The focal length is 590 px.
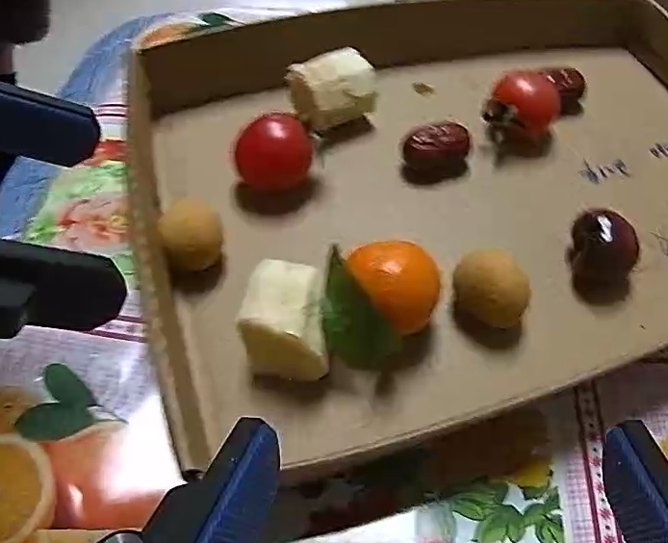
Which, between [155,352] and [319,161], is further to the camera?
[319,161]

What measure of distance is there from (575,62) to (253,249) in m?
0.22

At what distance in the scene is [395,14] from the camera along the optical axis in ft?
0.93

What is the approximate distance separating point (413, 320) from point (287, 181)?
0.267 ft

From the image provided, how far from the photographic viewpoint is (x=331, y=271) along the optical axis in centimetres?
18.3

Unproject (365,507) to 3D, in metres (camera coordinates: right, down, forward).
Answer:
(0.008, 0.072, 0.171)

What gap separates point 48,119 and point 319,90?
126 millimetres

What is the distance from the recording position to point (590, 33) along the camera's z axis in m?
0.32

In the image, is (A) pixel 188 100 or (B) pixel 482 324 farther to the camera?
(A) pixel 188 100

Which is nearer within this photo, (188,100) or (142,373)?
(142,373)

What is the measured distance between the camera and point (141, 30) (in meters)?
0.34

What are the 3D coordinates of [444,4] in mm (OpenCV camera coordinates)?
(54, -141, 285)

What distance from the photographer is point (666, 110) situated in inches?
11.28

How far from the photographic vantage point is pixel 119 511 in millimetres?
165

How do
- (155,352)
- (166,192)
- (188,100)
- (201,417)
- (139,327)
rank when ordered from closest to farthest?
(155,352) < (201,417) < (139,327) < (166,192) < (188,100)

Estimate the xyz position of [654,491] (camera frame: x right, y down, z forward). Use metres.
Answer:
(0.050, 0.036, 0.081)

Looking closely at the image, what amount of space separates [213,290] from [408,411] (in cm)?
8.4

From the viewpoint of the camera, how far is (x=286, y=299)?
0.18 meters

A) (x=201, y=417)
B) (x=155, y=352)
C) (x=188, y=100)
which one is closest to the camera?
(x=155, y=352)

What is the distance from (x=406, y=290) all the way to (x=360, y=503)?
6.7 centimetres

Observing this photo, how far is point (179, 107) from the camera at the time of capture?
0.28 meters

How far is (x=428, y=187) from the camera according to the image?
9.66 inches

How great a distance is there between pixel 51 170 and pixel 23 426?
0.13m
